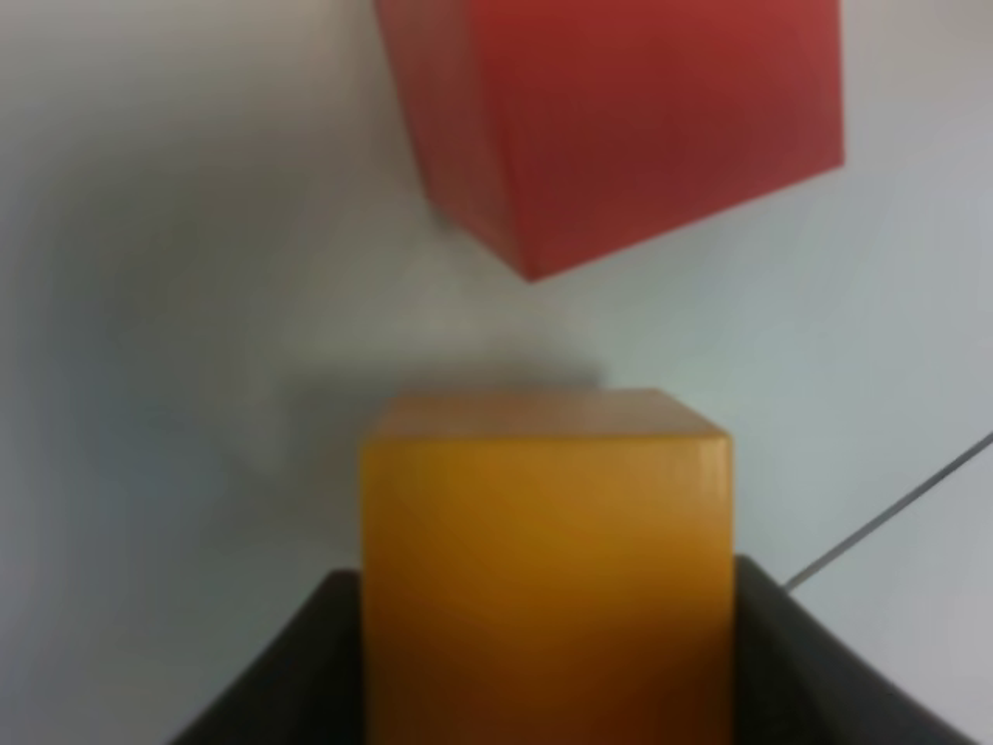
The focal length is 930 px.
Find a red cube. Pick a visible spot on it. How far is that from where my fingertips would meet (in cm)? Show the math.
Where the fingertips would meet: at (529, 618), depth ≈ 12.0 cm
Red cube: at (621, 109), depth ≈ 9.6 cm
Forward = object depth − fingertip depth = 9.6 − 12.0 = -2.4 cm
Right of the fingertips ≈ 0.8 cm
Down from the fingertips ≈ -5.8 cm
Straight-line distance = √(forward² + right² + down²) = √((-2.4)² + 0.8² + (-5.8)²) = 6.3 cm
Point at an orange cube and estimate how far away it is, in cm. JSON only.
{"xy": [546, 561], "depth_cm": 10.3}
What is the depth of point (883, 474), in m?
0.195
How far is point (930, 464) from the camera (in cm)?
19.9
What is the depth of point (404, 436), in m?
0.101
